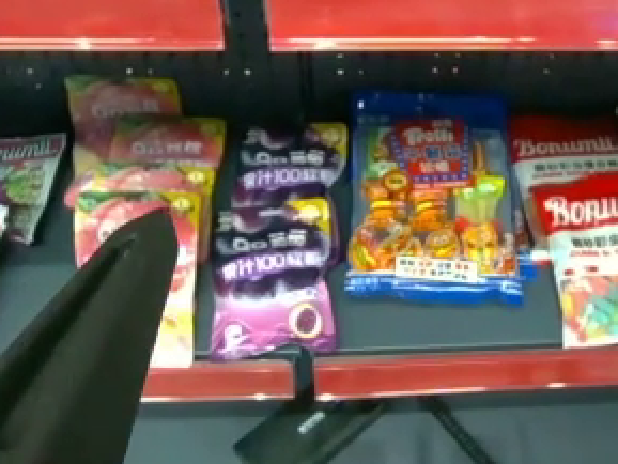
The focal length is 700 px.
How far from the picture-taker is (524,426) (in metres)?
0.965

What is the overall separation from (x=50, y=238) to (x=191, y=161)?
0.152 metres

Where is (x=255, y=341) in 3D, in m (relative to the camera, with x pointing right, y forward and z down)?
(-0.045, 0.613, 0.096)

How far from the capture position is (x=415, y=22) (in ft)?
0.931

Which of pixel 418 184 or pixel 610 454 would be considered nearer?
pixel 418 184

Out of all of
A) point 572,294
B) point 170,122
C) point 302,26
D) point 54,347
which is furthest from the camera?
point 170,122

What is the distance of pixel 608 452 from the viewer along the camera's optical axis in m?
0.943

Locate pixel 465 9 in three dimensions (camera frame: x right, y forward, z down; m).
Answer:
(0.063, 0.280, -0.089)

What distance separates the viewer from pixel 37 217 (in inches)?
27.74

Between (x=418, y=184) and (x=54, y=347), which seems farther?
(x=418, y=184)

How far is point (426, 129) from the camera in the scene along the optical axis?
0.696 meters

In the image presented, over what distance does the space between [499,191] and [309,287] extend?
0.205m

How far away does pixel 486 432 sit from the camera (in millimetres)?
964

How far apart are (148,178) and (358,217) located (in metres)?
0.207

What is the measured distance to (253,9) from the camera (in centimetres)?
29.4

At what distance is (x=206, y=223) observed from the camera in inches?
26.53

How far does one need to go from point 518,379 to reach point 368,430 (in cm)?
39.4

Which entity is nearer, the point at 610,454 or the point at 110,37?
the point at 110,37

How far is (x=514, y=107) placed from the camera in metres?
0.745

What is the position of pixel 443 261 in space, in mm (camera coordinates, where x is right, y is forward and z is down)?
(123, 621, 28)

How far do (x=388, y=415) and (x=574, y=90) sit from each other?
51.6cm

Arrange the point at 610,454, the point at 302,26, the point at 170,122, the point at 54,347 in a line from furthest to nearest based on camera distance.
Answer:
the point at 610,454, the point at 170,122, the point at 302,26, the point at 54,347

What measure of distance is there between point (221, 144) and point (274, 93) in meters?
0.077
